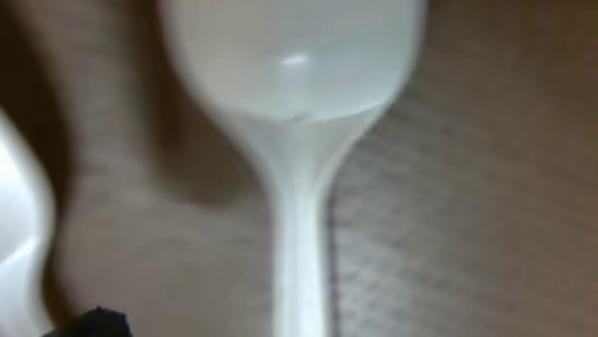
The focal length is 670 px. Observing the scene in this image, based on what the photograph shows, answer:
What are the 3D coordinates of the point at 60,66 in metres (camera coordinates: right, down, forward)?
(-0.037, -0.017, 0.115)

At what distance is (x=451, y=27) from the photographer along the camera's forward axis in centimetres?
10.3

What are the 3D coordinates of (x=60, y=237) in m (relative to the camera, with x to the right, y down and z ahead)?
(-0.042, 0.012, 0.132)

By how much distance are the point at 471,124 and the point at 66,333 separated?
6.6 centimetres

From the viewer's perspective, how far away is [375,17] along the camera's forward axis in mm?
103

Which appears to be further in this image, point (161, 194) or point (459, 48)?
point (161, 194)

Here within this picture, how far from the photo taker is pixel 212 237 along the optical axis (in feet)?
0.419

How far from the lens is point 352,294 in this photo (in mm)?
131

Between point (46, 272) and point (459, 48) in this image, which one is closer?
point (459, 48)

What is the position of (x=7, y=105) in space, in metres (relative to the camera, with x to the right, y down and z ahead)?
(-0.047, -0.011, 0.119)

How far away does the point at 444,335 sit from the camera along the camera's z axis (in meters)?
0.134

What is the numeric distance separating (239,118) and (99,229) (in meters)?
0.035

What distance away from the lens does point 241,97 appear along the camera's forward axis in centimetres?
11.2

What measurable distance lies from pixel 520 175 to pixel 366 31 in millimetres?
38

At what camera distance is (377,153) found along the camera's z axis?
11.5cm

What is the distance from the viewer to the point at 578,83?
10.5 cm

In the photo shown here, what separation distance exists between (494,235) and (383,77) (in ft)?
0.124

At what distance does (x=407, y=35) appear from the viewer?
104 mm

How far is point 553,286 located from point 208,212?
67mm

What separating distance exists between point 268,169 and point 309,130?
0.011 meters
